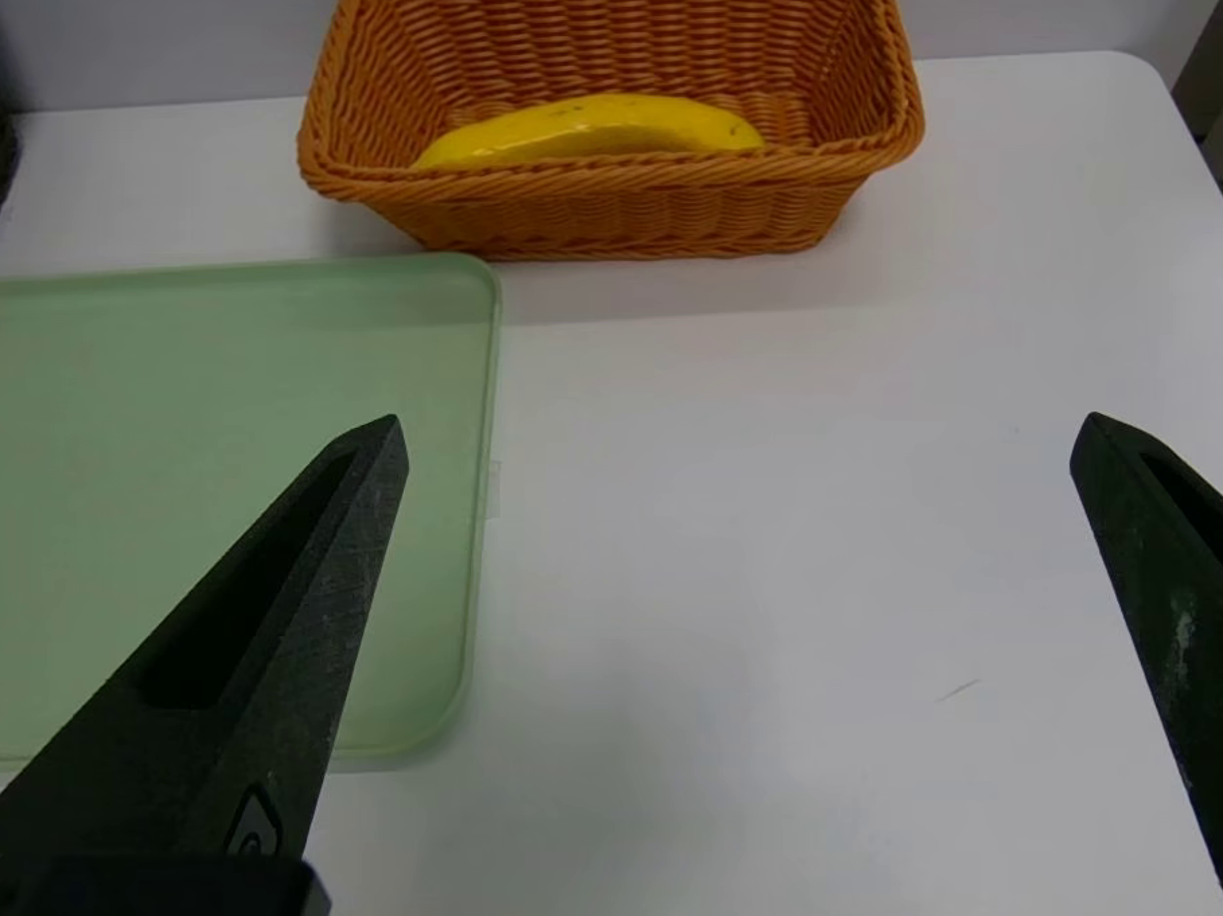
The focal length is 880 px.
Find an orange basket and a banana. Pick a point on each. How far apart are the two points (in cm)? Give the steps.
Orange basket: at (441, 59), depth ~ 52.2 cm
Banana: at (608, 123), depth ~ 46.7 cm
Difference across the image ~ 12.0 cm
Depth difference = 52.2 - 46.7 = 5.5 cm
Total distance = sqrt(difference across the image**2 + depth difference**2) = sqrt(12.0**2 + 5.5**2) = 13.2 cm
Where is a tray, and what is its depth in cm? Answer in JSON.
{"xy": [131, 398], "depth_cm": 44.4}
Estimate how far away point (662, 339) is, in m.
0.453
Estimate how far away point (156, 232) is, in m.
0.512
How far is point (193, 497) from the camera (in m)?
0.412
